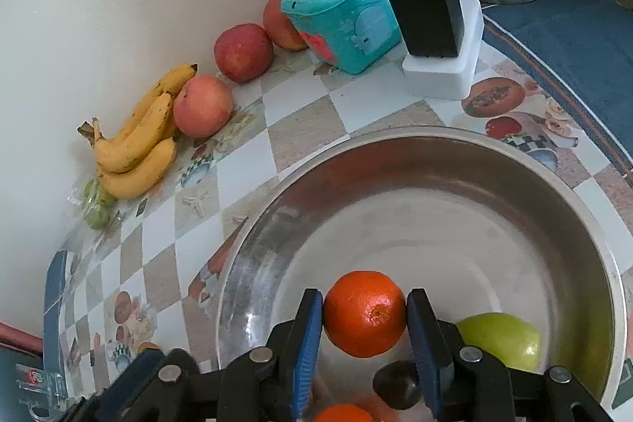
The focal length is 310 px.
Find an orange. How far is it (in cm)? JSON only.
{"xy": [365, 313], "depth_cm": 11.2}
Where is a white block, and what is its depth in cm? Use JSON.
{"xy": [437, 75], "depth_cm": 19.6}
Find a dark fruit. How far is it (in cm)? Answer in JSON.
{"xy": [396, 384], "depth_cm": 13.6}
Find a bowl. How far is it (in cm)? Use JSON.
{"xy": [606, 275], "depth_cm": 10.6}
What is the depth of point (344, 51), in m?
0.23
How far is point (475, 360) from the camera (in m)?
0.07
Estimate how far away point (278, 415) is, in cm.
6.3
